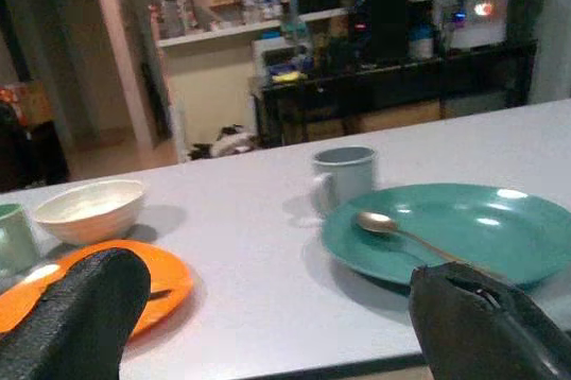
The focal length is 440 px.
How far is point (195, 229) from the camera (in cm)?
59.4
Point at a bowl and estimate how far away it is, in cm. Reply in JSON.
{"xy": [64, 212], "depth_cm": 62.2}
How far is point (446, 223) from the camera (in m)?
0.47
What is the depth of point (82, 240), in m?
0.55
